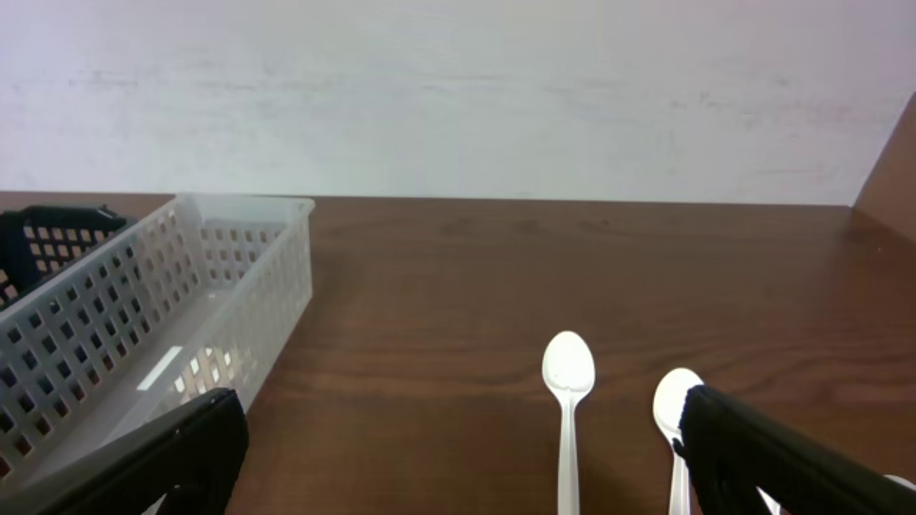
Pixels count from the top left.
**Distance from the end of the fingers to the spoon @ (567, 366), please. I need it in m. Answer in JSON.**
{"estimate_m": 0.268}

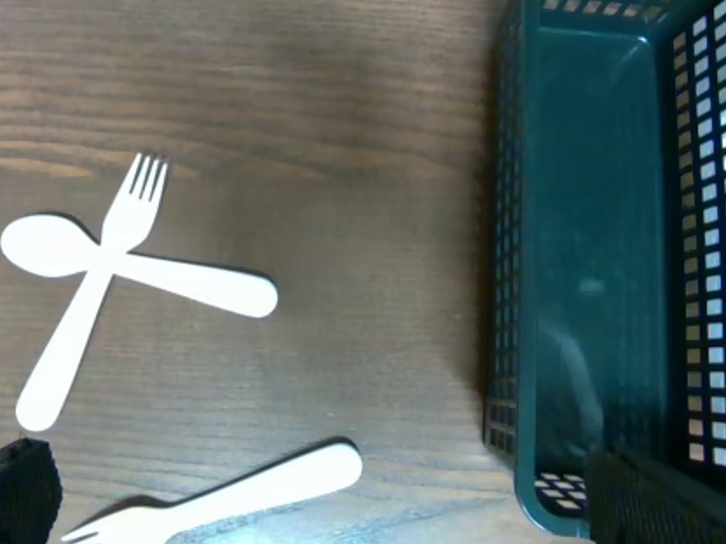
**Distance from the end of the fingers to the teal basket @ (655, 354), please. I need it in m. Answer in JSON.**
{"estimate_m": 0.297}

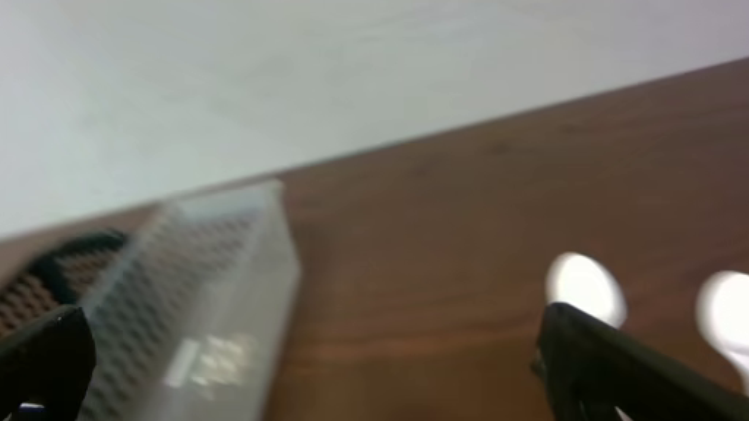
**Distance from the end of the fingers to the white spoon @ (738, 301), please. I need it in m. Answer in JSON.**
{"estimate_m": 0.304}

